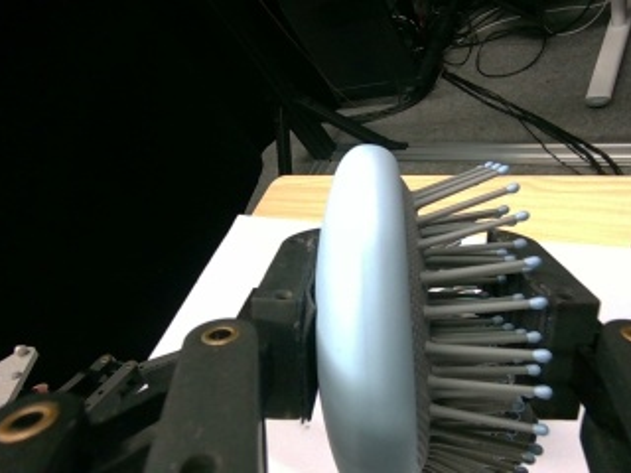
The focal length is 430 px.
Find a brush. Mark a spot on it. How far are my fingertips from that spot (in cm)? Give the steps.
Where the fingertips would meet: pixel (403, 260), depth: about 11.2 cm
Brush: pixel (430, 365), depth: about 8.2 cm
Forward = object depth - fingertip depth = 8.2 - 11.2 = -3.0 cm
Right of the fingertips: about 0.3 cm
Down from the fingertips: about 1.9 cm
Distance = sqrt(forward^2 + right^2 + down^2) = sqrt((-3.0)^2 + 0.3^2 + 1.9^2) = 3.6 cm
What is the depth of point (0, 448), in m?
0.050
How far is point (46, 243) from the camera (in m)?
0.998
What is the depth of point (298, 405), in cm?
7.7
